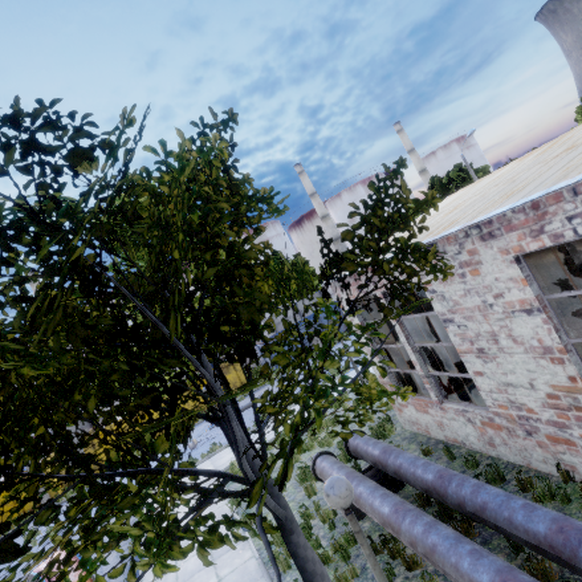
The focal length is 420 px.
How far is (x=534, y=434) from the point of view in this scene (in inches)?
341

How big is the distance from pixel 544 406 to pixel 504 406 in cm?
102

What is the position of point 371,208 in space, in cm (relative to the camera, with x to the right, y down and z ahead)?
(128, -135, 678)

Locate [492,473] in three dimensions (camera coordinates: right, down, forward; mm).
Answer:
(4030, 3625, 9220)

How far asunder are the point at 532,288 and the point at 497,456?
190 inches

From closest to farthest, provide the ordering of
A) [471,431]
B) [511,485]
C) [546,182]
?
[546,182], [511,485], [471,431]

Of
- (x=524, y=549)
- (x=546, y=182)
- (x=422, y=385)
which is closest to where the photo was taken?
(x=546, y=182)

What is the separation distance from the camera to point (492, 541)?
7951 mm

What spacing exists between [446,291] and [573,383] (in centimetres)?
259

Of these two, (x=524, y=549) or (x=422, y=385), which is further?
(x=422, y=385)

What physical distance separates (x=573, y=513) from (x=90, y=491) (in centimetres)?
761

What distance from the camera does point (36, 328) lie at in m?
2.81

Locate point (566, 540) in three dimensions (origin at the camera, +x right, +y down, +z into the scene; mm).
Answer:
(3296, 2956, 5629)

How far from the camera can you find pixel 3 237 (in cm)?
298

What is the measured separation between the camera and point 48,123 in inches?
111

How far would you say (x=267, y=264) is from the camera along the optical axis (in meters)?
8.64

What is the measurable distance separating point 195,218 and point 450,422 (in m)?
10.3

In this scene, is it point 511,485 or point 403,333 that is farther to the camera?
point 403,333

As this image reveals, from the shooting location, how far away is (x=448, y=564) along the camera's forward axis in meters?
6.24

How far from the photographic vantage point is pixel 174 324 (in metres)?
2.91

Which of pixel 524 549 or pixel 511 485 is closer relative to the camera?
pixel 524 549

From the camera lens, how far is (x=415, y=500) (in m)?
9.77

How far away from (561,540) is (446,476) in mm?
2322
